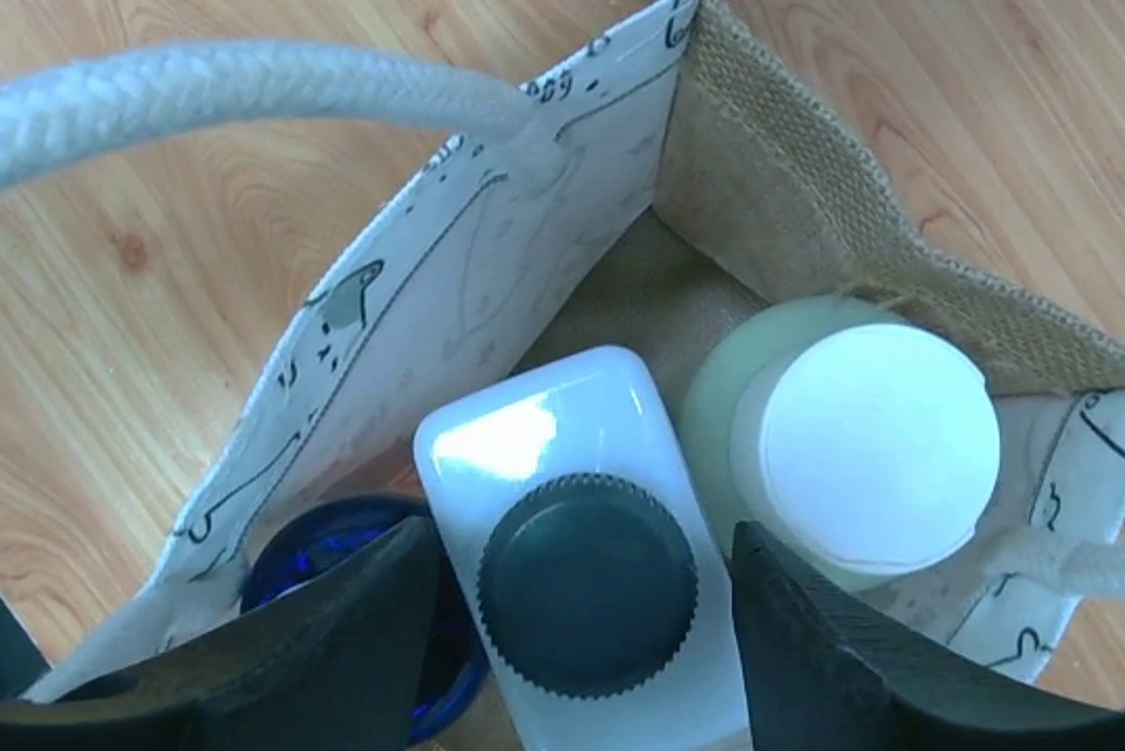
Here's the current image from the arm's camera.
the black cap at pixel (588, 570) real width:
35 mm
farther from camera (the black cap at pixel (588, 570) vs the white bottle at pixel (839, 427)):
The white bottle
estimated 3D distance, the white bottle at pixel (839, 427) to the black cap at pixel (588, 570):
55 mm
